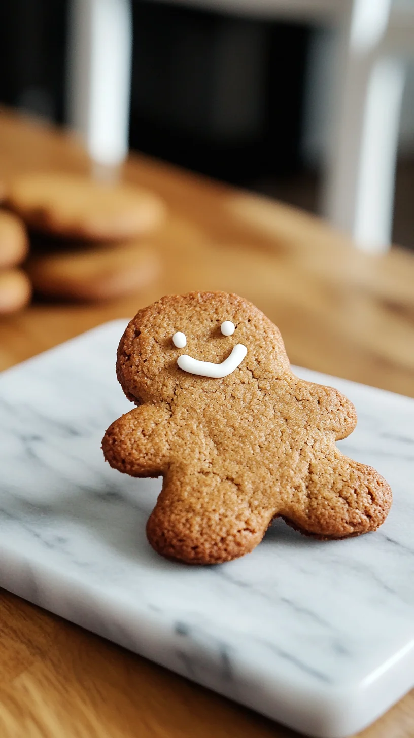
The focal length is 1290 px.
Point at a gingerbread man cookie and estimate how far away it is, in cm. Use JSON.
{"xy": [233, 434], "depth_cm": 38.3}
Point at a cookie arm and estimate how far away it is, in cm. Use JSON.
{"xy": [139, 441], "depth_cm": 37.5}
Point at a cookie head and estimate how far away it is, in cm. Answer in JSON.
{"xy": [197, 347], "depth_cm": 39.2}
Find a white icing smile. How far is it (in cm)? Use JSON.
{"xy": [209, 365], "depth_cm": 38.7}
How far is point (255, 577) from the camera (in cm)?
36.2
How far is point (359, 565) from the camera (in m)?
0.368
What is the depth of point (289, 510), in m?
0.370
